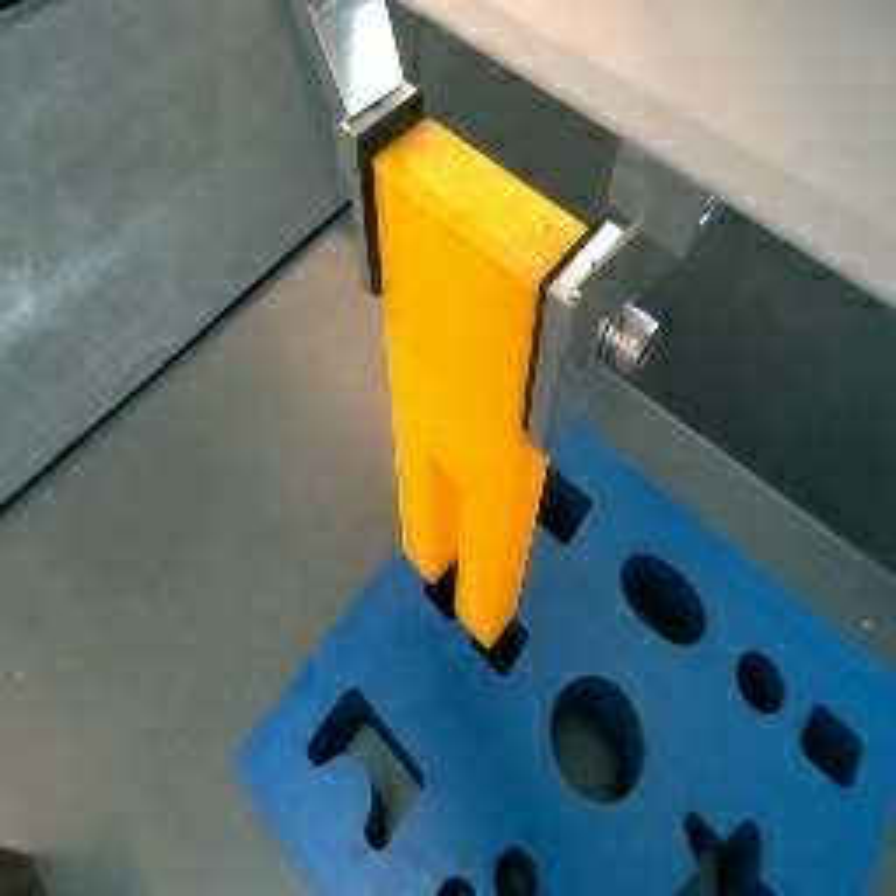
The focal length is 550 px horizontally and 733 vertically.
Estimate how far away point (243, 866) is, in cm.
27.2
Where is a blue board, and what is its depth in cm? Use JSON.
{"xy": [740, 729], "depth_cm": 24.4}
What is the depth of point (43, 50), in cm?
40.1
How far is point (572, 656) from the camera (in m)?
0.263
